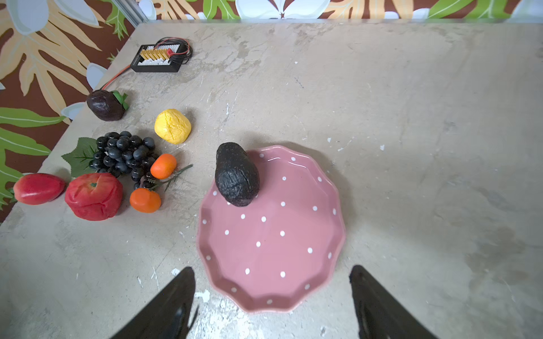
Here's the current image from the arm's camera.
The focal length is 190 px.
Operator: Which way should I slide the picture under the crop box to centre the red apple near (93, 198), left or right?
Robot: right
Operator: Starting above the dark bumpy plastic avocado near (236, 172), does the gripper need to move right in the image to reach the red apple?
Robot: no
